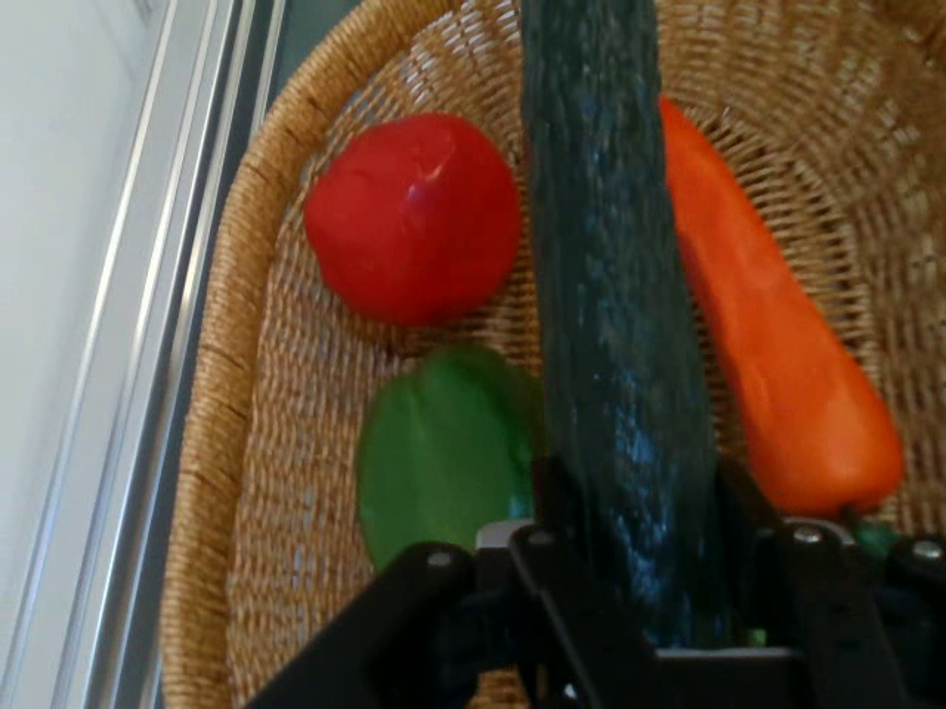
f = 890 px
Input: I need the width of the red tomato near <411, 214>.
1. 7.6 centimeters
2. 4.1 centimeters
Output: 1. 7.6 centimeters
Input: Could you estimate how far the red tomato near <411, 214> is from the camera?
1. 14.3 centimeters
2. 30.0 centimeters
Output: 2. 30.0 centimeters
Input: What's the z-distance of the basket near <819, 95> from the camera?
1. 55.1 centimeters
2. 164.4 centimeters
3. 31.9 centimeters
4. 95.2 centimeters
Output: 3. 31.9 centimeters
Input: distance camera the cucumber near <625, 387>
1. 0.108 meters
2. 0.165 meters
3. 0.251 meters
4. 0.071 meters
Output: 2. 0.165 meters
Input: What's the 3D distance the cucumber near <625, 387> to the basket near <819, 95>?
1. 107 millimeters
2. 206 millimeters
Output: 2. 206 millimeters
